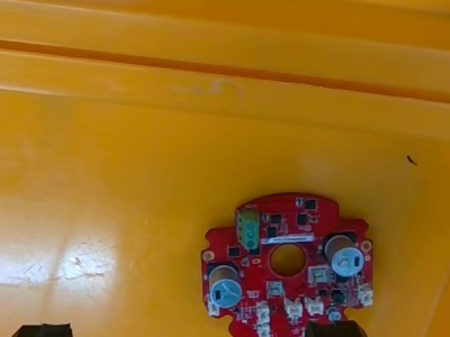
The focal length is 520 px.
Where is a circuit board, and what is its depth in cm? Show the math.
Location: (288, 267)
Edges: (202, 271), (372, 271)
Apparent size = 372 - 202 = 170 px
Actual size ≈ 9.2 cm
Depth = focal length * actual size / apparent size = 520 * 9.2 / 170 = 28.1 cm
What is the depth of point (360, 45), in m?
0.176
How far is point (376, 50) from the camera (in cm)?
17.7
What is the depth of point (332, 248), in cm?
26.2
